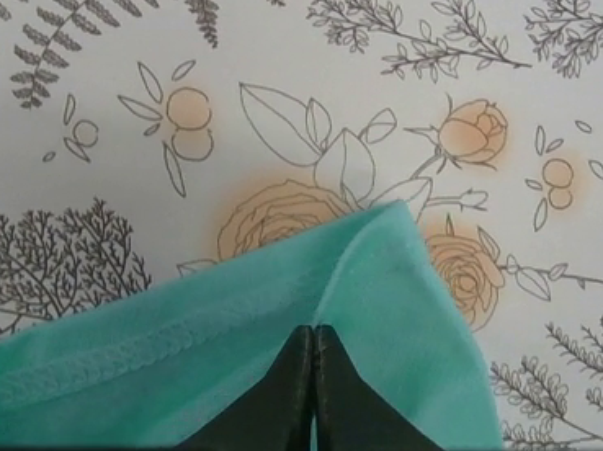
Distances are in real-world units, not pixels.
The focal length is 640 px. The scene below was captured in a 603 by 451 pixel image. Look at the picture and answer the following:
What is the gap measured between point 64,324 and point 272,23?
8.7 cm

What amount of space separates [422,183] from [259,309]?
0.052 meters

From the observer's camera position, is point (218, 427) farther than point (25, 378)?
No

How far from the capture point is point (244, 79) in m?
0.158

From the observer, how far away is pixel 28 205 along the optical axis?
0.149 metres

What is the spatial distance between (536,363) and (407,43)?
0.297ft

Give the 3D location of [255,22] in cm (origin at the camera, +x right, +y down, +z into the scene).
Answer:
(-1.1, -4.9, 15.9)

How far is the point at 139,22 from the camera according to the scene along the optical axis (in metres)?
0.154

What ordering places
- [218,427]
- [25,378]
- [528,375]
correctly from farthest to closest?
[528,375], [25,378], [218,427]

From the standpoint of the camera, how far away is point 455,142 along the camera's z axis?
166 millimetres

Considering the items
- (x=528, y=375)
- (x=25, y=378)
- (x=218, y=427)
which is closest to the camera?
(x=218, y=427)

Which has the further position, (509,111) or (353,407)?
(509,111)

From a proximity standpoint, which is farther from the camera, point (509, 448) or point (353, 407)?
point (509, 448)

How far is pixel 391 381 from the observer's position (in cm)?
15.9

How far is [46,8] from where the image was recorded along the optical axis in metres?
0.151

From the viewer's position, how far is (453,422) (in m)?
0.162

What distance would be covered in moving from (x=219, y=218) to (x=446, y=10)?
0.079m

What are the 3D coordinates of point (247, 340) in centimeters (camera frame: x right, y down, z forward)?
(-1.3, 2.8, 15.4)

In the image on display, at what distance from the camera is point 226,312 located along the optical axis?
154 millimetres

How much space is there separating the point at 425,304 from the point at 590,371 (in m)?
0.052

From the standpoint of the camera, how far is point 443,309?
0.163 m

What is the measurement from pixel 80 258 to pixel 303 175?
5.6 centimetres

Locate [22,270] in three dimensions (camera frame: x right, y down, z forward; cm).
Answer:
(-6.4, 1.0, 14.8)
